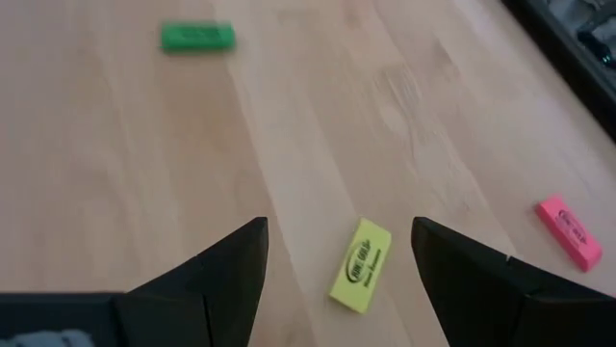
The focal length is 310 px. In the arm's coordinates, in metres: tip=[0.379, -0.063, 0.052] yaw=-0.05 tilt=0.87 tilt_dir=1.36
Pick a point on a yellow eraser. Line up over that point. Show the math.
Yellow eraser: at (351, 292)
Spot straight below the gripper: (306, 265)
Gap right in the picture ≈ 0.023 m
Gap up in the picture ≈ -0.013 m
Picture right, in the arm's axes = (cos(yaw), sin(yaw)) = (cos(-0.05), sin(-0.05)) = (0.999, -0.050)
Picture up, in the arm's axes = (-sin(yaw), cos(yaw)) = (0.050, 0.999)
Move = gap right * picture right + gap up * picture up = 0.023 * (0.999, -0.050) + (-0.013) * (0.050, 0.999) = (0.022, -0.014) m
New position = tip + move = (0.379, -0.063) + (0.022, -0.014) = (0.401, -0.077) m
Distance to move = sqrt(0.022^2 + (-0.014)^2) = 0.026 m
Lined up before the move (within 0.02 m)? 0.026 >= 0.02, so no
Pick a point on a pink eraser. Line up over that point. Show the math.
Pink eraser: at (578, 242)
Spot straight below the gripper: (306, 265)
Gap right in the picture ≈ 0.182 m
Gap up in the picture ≈ 0.022 m
Picture right, in the arm's axes = (cos(yaw), sin(yaw)) = (cos(-0.05), sin(-0.05)) = (0.999, -0.050)
Picture up, in the arm's axes = (-sin(yaw), cos(yaw)) = (0.050, 0.999)
Move = gap right * picture right + gap up * picture up = 0.182 * (0.999, -0.050) + 0.022 * (0.050, 0.999) = (0.183, 0.013) m
New position = tip + move = (0.379, -0.063) + (0.183, 0.013) = (0.562, -0.050) m
Distance to move = sqrt(0.183^2 + 0.013^2) = 0.183 m
Lined up before the move (within 0.02 m)? 0.183 >= 0.02, so no
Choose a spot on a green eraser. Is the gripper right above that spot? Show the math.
Green eraser: at (187, 37)
Spot straight below the gripper: (306, 265)
Gap right in the picture ≈ -0.084 m
Gap up in the picture ≈ 0.142 m
Picture right, in the arm's axes = (cos(yaw), sin(yaw)) = (cos(-0.05), sin(-0.05)) = (0.999, -0.050)
Picture up, in the arm's axes = (-sin(yaw), cos(yaw)) = (0.050, 0.999)
Move = gap right * picture right + gap up * picture up = -0.084 * (0.999, -0.050) + 0.142 * (0.050, 0.999) = (-0.077, 0.146) m
New position = tip + move = (0.379, -0.063) + (-0.077, 0.146) = (0.302, 0.083) m
Distance to move = sqrt((-0.077)^2 + 0.146^2) = 0.165 m
Lined up (within 0.02 m)? 0.165 >= 0.02, so no
